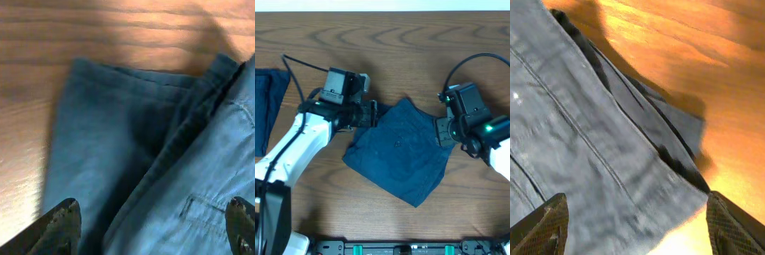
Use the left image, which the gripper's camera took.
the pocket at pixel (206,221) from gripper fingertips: 4.4 inches.
